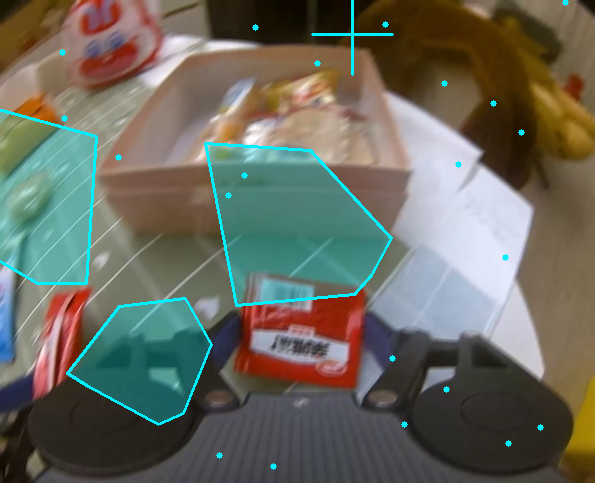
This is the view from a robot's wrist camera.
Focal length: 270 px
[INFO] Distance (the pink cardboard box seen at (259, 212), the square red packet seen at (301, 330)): 79 millimetres
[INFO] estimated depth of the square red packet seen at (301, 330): 129 millimetres
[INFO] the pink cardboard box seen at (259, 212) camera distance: 171 millimetres
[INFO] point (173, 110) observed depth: 231 millimetres
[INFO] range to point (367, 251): 190 millimetres
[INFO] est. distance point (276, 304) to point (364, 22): 679 millimetres
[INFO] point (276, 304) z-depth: 137 millimetres
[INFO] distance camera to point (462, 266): 184 millimetres
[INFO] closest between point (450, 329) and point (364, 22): point (450, 329)
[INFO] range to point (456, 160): 236 millimetres
